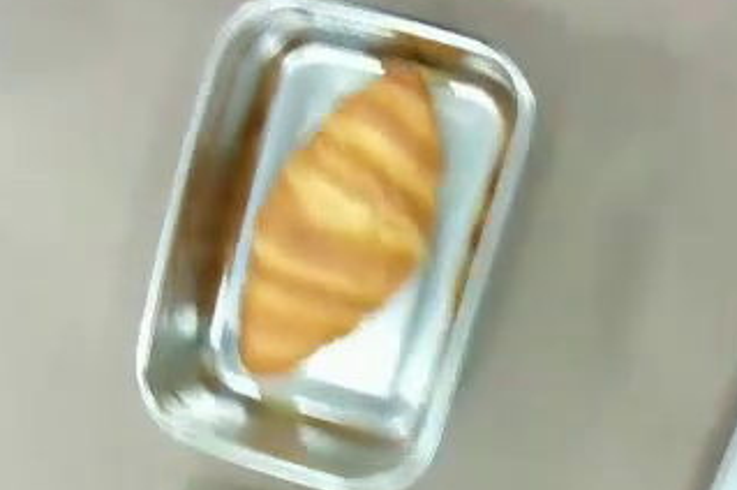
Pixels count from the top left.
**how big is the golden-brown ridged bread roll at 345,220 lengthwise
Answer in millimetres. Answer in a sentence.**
The span of the golden-brown ridged bread roll at 345,220 along its longest direction is 123 mm.

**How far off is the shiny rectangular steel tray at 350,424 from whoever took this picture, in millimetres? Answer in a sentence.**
The range from the camera to the shiny rectangular steel tray at 350,424 is 382 mm.

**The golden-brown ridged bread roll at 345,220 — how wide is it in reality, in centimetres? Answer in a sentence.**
A grasp on the golden-brown ridged bread roll at 345,220 requires a jaw opening of about 6.8 cm.

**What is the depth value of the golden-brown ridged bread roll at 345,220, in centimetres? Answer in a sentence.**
From where the picture was taken, the golden-brown ridged bread roll at 345,220 is about 31.8 cm away.

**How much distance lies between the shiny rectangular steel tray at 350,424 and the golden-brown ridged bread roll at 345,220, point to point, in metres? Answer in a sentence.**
Going straight from the shiny rectangular steel tray at 350,424 to the golden-brown ridged bread roll at 345,220 covers 0.104 m.

